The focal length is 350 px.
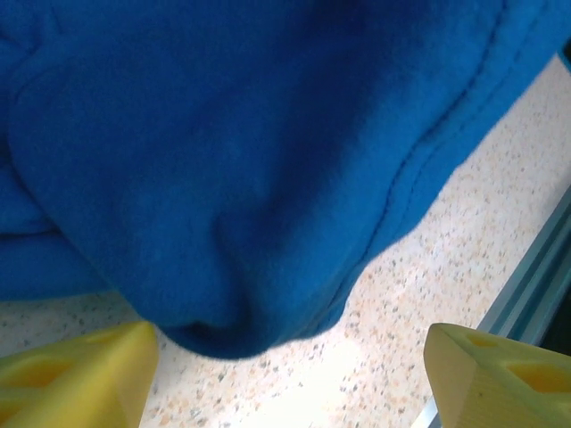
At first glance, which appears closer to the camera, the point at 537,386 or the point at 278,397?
the point at 537,386

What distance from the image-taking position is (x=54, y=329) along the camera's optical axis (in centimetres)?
15.1

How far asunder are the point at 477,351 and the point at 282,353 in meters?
0.13

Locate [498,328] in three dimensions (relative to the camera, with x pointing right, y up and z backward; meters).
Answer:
(0.162, -0.088, -0.262)

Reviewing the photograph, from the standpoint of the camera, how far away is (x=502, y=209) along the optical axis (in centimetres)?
30.7

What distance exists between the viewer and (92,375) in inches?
2.59

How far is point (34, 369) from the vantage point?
0.230 ft

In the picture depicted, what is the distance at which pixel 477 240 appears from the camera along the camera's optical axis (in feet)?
0.92

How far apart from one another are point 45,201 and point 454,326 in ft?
0.43

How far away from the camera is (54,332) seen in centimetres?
15.1

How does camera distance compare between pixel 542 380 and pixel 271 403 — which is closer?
pixel 542 380

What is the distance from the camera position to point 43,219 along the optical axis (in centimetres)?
12.1

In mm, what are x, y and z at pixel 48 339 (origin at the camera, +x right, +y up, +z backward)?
(-103, -55, -150)

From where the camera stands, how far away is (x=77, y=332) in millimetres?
154

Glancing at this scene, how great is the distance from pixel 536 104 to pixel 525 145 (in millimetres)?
74

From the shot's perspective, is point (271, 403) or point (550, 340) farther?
point (550, 340)

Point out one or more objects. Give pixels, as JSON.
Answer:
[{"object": "shirt", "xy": [232, 178]}]

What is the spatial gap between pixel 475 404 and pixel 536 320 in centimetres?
27.5
